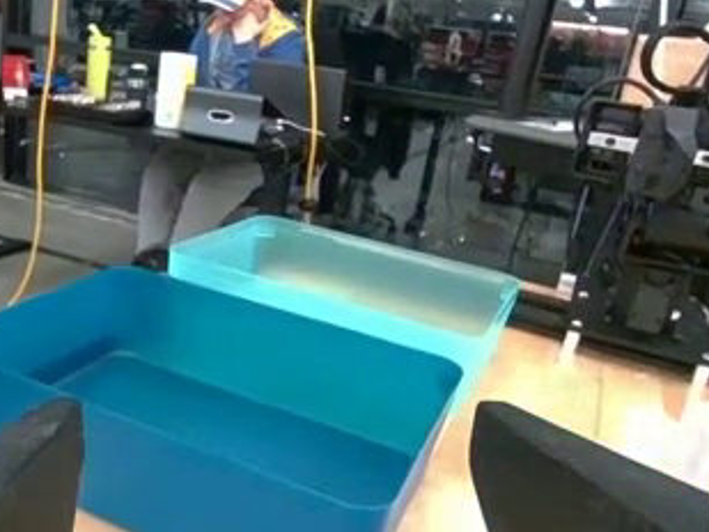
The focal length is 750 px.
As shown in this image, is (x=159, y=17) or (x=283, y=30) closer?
(x=283, y=30)

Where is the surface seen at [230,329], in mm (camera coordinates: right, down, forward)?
(-86, 44, 506)

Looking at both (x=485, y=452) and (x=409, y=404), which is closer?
(x=485, y=452)

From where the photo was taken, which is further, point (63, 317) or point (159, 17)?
point (159, 17)

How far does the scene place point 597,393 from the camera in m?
0.650

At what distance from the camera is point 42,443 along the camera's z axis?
8.3 centimetres

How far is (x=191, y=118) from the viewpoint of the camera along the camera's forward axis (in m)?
2.087

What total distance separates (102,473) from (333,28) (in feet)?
10.778

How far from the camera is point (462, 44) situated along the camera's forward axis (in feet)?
11.423

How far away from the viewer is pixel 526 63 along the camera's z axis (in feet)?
4.345

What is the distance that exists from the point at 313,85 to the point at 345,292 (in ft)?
5.742

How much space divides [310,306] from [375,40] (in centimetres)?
308.3

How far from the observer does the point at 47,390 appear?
33.6 cm

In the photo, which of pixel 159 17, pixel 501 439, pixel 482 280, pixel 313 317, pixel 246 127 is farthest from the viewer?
pixel 159 17

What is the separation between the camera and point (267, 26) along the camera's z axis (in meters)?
2.508

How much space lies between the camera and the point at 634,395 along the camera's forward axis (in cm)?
66.1

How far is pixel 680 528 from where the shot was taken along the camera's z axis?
71 mm

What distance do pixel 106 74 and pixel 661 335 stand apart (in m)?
2.001

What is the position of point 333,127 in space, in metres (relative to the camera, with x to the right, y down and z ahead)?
(-0.079, -0.448, 2.474)

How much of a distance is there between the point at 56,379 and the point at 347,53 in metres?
3.146

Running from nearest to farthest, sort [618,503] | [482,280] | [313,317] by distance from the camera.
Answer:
[618,503], [313,317], [482,280]

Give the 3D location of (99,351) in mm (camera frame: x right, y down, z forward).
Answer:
(-183, 62, 510)

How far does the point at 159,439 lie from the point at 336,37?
3.288 metres
